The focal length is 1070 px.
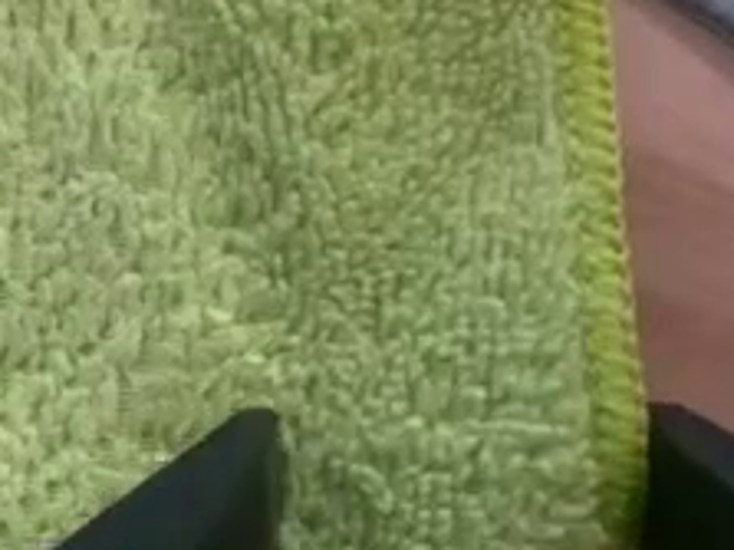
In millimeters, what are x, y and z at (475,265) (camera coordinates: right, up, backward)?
(11, 1, -109)

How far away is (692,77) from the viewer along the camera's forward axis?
11.3 centimetres

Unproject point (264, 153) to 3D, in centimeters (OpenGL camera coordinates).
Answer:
(-1.1, 1.3, -11.5)

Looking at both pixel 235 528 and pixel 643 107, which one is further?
pixel 643 107

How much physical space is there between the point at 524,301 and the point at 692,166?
2.4 cm

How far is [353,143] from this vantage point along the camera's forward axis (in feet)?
0.370

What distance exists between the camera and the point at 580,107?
11.0 cm

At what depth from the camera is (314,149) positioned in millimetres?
113

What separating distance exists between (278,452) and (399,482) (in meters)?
0.014

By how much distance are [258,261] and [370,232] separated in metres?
0.013

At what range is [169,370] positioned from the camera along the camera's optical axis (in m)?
0.116

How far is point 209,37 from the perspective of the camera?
11.7 cm

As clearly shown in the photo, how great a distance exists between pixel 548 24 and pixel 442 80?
12 mm

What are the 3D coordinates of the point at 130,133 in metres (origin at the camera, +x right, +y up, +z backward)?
(-0.027, 0.016, -0.120)

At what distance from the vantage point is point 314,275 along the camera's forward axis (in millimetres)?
114

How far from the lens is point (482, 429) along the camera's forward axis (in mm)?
106

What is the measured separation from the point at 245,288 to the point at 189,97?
0.074ft

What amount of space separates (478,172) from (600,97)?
0.048ft

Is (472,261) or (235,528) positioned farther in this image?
(472,261)

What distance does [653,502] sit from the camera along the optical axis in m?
0.099
